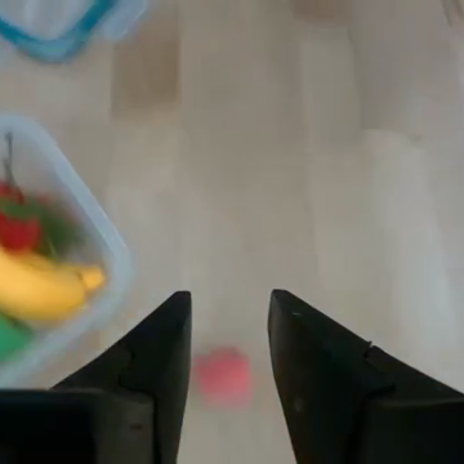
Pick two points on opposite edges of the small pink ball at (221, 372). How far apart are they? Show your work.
Actual size ≈ 3.4 cm
Edges: (219, 346), (224, 406)
Apparent size = sqrt((224 - 219)^2 + (406 - 346)^2) = 60 px
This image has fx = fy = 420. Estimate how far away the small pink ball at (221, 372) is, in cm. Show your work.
Depth = focal length * actual size / apparent size = 420 * 3.4 / 60 = 23.8 cm
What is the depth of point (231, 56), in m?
0.317
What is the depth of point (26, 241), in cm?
21.8
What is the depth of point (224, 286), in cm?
26.4
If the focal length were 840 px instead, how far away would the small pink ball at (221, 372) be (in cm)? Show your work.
Depth = focal length * actual size / apparent size = 840 * 3.4 / 60 = 47.6 cm
